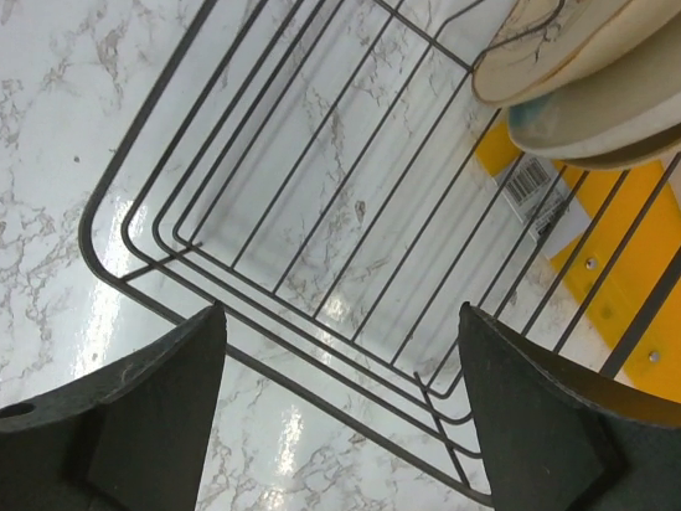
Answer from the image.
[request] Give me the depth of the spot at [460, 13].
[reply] 32.5 cm
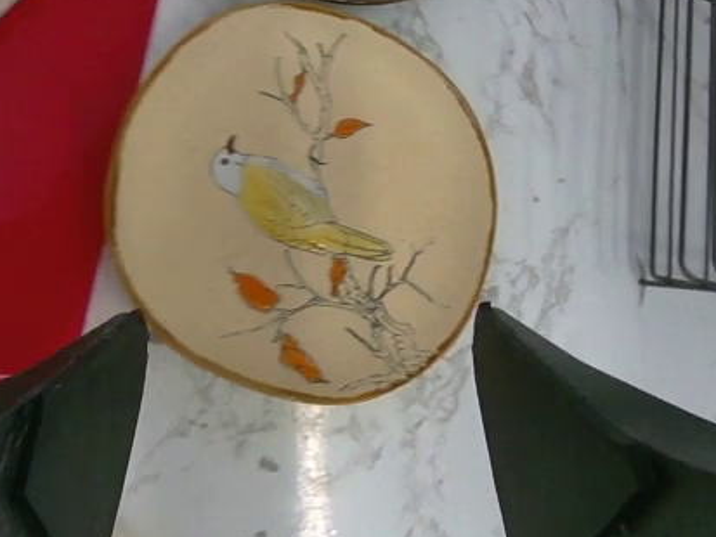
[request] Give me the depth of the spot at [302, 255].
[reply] 34.3 cm
